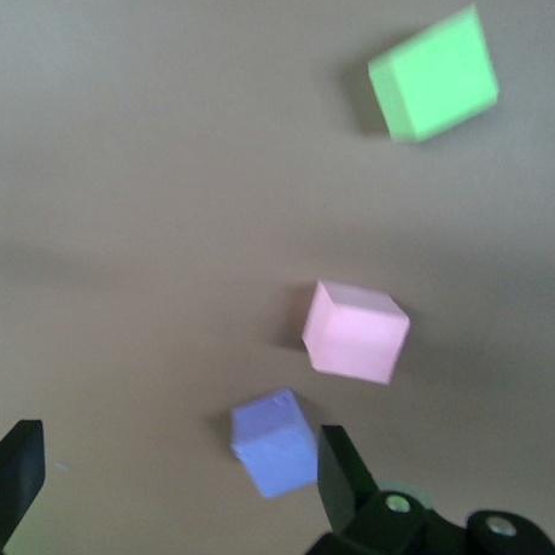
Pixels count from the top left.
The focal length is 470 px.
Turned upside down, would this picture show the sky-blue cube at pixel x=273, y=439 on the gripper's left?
yes
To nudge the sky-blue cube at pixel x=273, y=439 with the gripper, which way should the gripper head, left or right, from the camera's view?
right
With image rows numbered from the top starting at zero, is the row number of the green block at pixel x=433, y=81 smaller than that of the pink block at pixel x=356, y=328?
yes
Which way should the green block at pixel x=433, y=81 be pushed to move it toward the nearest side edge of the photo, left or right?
right
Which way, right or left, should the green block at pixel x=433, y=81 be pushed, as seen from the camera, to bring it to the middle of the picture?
left
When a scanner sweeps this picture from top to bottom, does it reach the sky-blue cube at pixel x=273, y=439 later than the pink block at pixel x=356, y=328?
yes
